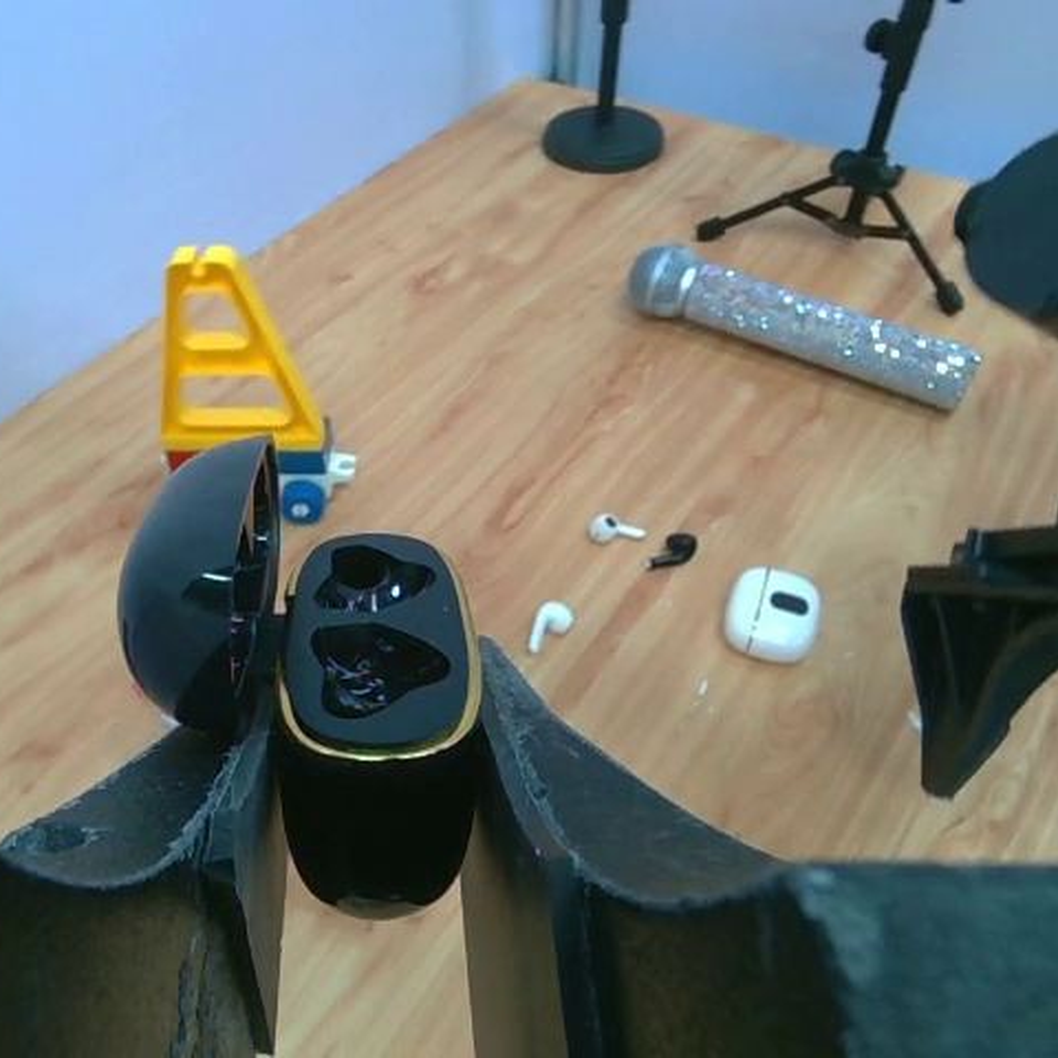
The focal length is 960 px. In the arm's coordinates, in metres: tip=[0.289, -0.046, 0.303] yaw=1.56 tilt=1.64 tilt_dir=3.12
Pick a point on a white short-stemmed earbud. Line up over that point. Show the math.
White short-stemmed earbud: pixel (549, 618)
Going straight down, the gripper lands at: (380, 649)
Gap right in the image ≈ 0.057 m
Gap up in the image ≈ 0.228 m
Image right, in the arm's axes = (cos(yaw), sin(yaw)) = (cos(1.56), sin(1.56)) = (0.011, 1.000)
Image up, in the arm's axes = (-sin(yaw), cos(yaw)) = (-1.000, 0.011)
Move = gap right * image right + gap up * image up = 0.057 * (0.011, 1.000) + 0.228 * (-1.000, 0.011) = (-0.227, 0.060) m
Target = tip + move = (0.289, -0.046) + (-0.227, 0.060) = (0.062, 0.014) m
Length of the move = sqrt((-0.227)^2 + 0.060^2) = 0.235 m
Lined up before the move (within 0.02 m)? 0.235 >= 0.02, so no
